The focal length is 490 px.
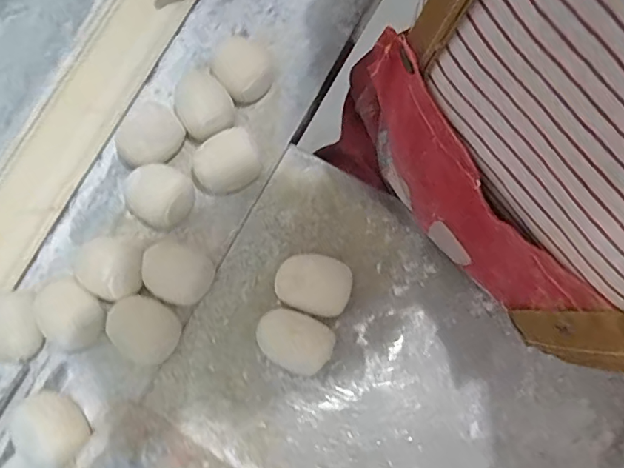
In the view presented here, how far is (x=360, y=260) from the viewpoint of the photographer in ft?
1.566

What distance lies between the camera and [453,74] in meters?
0.299

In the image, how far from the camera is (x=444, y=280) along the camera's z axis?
47.8 cm

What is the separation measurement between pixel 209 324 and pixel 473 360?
253 mm

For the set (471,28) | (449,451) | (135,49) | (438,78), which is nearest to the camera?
(471,28)

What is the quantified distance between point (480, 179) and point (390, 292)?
0.185m

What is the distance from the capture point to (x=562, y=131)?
267mm

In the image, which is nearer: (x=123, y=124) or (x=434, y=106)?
(x=434, y=106)

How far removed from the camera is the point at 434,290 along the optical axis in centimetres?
47.6

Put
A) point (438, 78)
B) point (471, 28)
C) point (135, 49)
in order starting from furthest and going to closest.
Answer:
point (135, 49) > point (438, 78) > point (471, 28)

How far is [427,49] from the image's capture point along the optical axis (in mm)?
305

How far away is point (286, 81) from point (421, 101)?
218mm

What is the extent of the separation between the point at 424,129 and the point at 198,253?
0.240m

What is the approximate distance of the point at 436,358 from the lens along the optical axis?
0.468 m

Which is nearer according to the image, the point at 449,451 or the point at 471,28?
the point at 471,28

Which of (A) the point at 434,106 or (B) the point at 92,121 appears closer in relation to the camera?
(A) the point at 434,106

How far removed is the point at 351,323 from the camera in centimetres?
46.6

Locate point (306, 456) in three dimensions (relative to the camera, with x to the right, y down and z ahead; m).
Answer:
(-0.006, 0.202, 0.442)

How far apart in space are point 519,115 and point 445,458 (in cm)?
31.9

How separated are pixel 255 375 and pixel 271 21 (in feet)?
1.203

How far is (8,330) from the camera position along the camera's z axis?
421mm

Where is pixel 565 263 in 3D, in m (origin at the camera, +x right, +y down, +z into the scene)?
(0.151, 0.018, 0.296)

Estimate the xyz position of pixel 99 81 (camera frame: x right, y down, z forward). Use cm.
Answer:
(-21.7, -15.5, 49.1)
